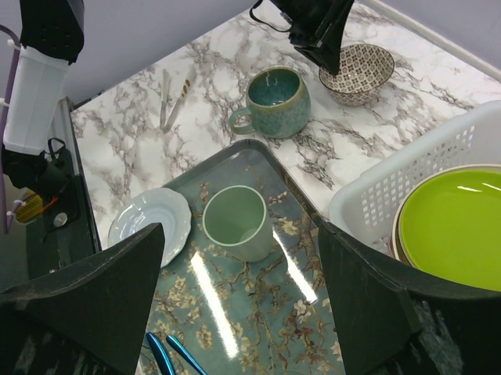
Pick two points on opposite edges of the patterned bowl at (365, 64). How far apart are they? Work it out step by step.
Actual size ≈ 11.8 cm
Edge pixels: (332, 95), (383, 49)
Size in the image = √((383 − 332)² + (95 − 49)²) = 69 px
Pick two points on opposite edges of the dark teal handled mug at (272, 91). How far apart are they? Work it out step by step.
Actual size ≈ 11.7 cm
Edge pixels: (267, 136), (275, 67)
Size in the image = √((275 − 267)² + (136 − 67)²) = 69 px
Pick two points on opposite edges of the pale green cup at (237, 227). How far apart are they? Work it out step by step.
Actual size ≈ 9.9 cm
Edge pixels: (226, 188), (248, 261)
Size in the image = √((248 − 226)² + (261 − 188)²) = 76 px
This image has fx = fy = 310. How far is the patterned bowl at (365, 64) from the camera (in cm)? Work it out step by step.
Distance from the camera = focal length × actual size / size in the image = 310 × 11.8 / 69 = 53.0 cm
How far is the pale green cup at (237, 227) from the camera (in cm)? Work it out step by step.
Distance from the camera = focal length × actual size / size in the image = 310 × 9.9 / 76 = 40.4 cm
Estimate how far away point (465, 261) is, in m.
0.307
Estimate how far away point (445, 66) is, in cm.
53.1
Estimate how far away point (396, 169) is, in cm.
35.2
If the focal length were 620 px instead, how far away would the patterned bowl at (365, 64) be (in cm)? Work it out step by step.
Distance from the camera = focal length × actual size / size in the image = 620 × 11.8 / 69 = 106.0 cm
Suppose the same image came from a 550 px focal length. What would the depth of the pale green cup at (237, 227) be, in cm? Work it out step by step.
Distance from the camera = focal length × actual size / size in the image = 550 × 9.9 / 76 = 71.6 cm
